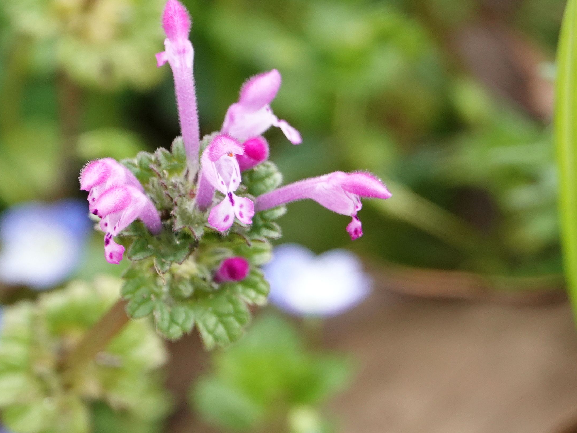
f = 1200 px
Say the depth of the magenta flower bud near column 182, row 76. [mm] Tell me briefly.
Roughly 86 mm from the viewpoint.

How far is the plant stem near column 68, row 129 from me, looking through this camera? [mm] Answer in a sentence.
It's roughly 138 mm from the lens.

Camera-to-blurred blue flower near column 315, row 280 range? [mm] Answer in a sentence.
I'd estimate 133 mm.

